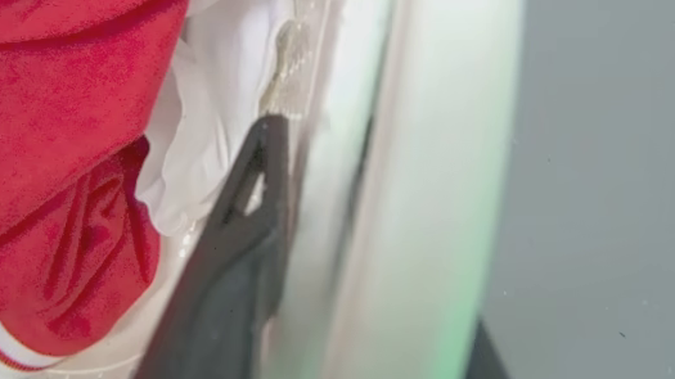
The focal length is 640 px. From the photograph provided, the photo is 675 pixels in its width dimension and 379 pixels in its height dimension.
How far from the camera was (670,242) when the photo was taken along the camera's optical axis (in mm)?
418

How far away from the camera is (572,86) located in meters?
0.429

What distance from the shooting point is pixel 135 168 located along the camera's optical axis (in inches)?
8.67

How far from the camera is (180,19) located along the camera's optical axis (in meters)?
0.192

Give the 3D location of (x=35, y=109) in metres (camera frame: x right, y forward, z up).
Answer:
(-0.092, 0.186, 0.024)

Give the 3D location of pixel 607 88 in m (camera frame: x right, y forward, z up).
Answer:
(0.182, 0.429, 0.069)

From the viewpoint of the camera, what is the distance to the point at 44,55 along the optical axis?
7.24 inches

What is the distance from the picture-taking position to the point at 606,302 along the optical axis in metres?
0.411

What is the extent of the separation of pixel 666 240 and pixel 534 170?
0.093 meters

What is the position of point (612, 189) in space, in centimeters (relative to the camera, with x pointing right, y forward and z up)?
(17.8, 42.1, 0.1)

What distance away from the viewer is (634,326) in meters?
0.411

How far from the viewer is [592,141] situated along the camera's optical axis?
1.395ft

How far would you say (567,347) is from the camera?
15.84 inches
